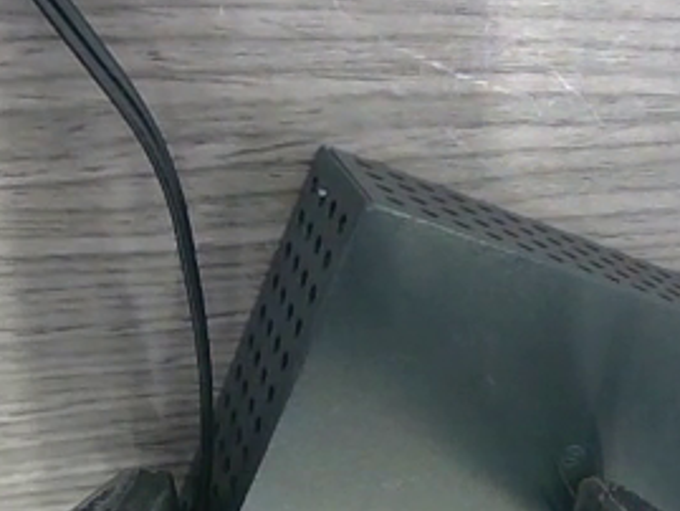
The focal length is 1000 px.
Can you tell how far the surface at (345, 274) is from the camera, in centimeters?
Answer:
12.1 centimeters
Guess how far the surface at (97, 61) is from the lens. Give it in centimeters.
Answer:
12.9 centimeters
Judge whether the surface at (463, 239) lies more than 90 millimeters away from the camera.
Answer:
yep
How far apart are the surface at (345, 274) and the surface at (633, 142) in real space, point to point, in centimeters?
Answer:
5.8 centimeters
